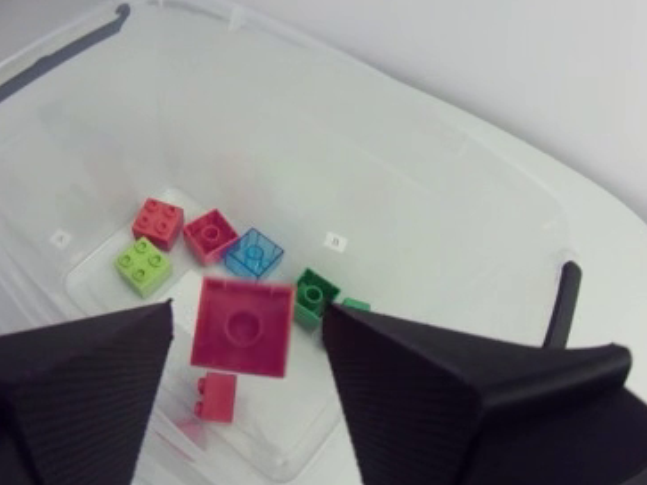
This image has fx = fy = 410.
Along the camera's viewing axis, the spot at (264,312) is 157 millimetres out.
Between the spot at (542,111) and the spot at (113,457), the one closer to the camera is the spot at (113,457).
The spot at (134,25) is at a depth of 201 millimetres.
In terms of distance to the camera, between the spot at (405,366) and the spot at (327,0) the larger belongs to the spot at (327,0).
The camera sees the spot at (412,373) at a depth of 73 millimetres.
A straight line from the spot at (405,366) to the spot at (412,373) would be 3 millimetres long.
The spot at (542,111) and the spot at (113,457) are 557 millimetres apart.
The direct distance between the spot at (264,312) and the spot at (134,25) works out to 187 millimetres.
